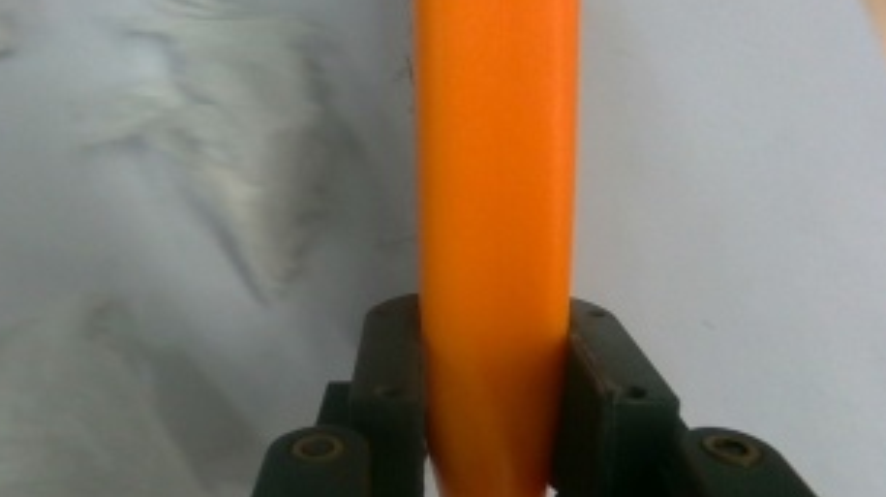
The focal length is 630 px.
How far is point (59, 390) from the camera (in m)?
0.134
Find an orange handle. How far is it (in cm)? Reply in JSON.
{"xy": [495, 10], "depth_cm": 7.8}
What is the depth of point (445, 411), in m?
0.092
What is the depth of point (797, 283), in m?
0.187
